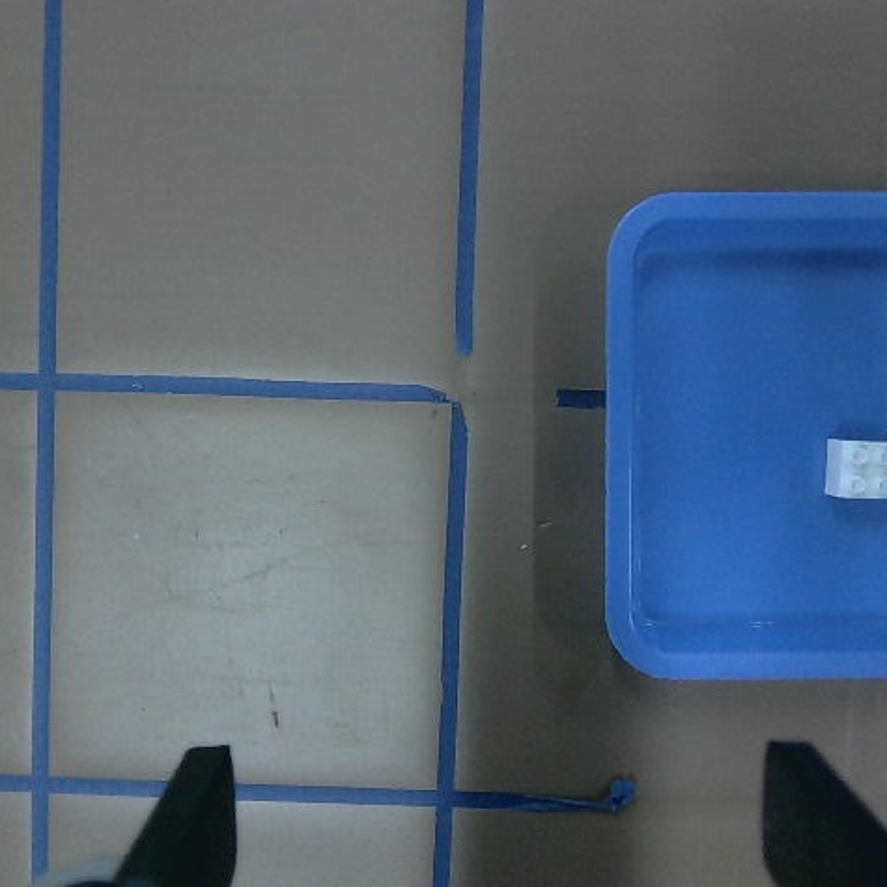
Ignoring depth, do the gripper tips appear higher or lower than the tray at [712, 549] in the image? lower
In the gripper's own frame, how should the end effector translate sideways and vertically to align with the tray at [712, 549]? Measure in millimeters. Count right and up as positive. +147, -45
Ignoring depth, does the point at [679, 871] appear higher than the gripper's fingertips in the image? no
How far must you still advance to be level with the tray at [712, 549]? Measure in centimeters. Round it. 35
